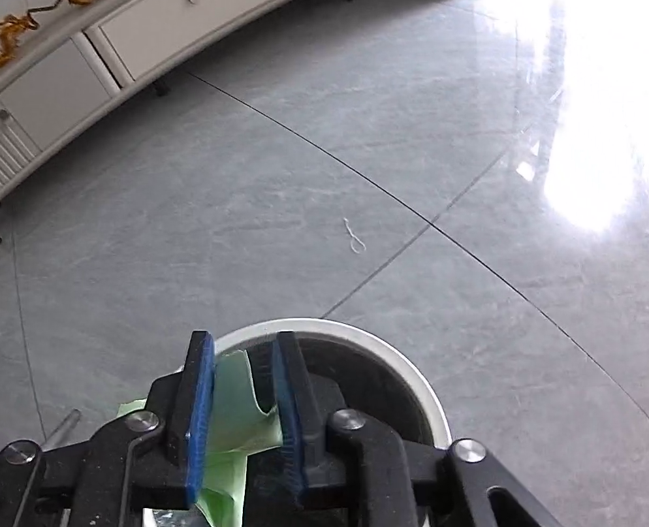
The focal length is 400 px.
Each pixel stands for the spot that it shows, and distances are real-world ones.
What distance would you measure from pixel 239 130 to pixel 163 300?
1.589ft

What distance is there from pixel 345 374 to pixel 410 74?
85.8cm

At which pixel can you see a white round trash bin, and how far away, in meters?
(433, 431), 0.250 meters

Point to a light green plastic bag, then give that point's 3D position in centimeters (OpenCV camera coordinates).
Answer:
[237,435], at (-2.4, 5.3, 11.2)

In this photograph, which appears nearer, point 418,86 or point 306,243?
point 306,243

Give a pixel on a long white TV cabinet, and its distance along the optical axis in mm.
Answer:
(181,4), 931 mm

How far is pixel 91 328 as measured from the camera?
0.693 meters

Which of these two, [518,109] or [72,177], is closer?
[518,109]

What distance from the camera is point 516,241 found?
620 mm

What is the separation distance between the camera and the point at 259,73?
110.1 centimetres

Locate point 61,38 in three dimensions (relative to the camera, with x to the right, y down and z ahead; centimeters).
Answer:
(-66.4, -59.9, 76.4)

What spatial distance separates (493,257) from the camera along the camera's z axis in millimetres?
614

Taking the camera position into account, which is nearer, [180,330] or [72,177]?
[180,330]

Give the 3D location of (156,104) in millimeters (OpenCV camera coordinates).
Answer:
(-533, -523, 1153)

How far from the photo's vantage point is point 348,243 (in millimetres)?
688

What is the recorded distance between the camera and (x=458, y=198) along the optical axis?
694 millimetres

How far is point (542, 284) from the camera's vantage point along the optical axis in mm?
570

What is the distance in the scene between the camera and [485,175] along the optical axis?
708 mm

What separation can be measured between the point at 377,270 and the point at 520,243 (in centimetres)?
25.1

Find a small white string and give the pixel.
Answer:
(356, 241)

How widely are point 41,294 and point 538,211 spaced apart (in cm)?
106.8
